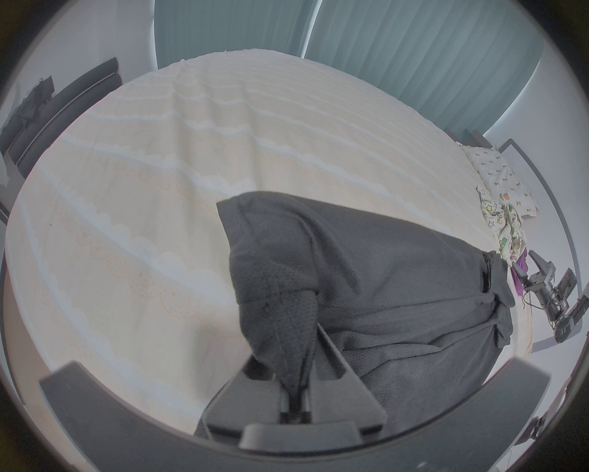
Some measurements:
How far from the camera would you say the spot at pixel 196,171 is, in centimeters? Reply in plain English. Along the camera's viewing axis, the spot at pixel 196,171 is 12.1 cm out.
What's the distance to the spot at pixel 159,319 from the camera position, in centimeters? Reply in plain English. The camera sees the spot at pixel 159,319 at a depth of 7.2 cm.
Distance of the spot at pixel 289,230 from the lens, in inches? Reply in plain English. Looking through the camera, the spot at pixel 289,230 is about 5.0 in away.
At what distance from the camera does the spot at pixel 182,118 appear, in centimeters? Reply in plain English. From where the picture was taken, the spot at pixel 182,118 is about 14.8 cm away.
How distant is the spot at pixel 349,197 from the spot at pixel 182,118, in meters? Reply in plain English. The spot at pixel 182,118 and the spot at pixel 349,197 are 0.227 m apart.
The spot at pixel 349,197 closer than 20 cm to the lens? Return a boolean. True
